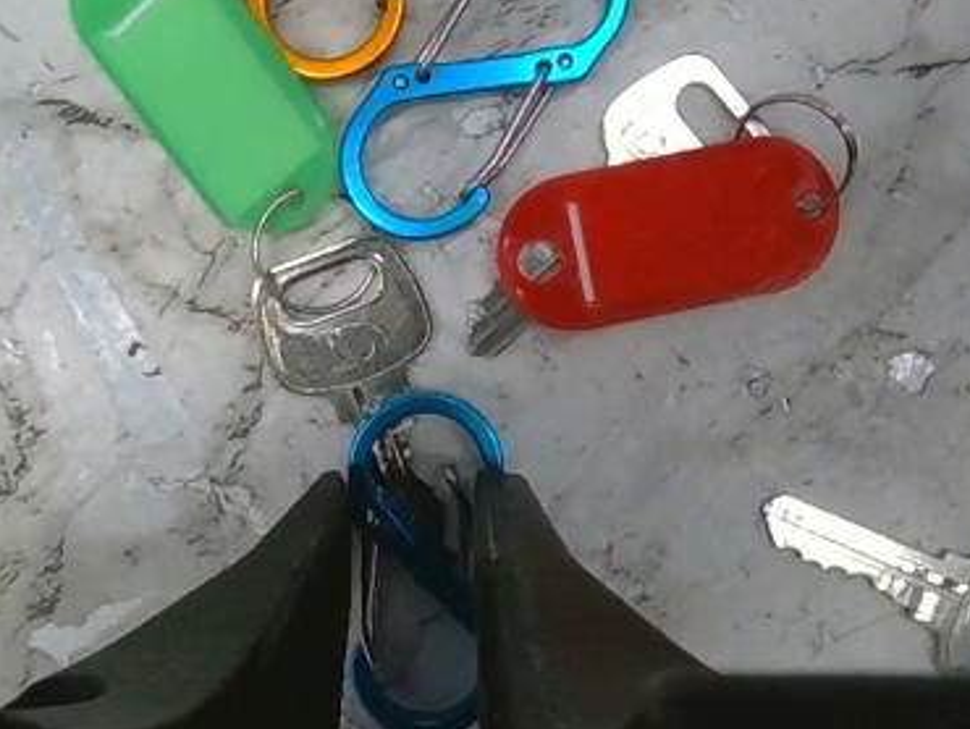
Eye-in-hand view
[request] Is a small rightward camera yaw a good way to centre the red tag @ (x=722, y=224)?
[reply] yes
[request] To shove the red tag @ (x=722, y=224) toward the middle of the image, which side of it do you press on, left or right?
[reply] right
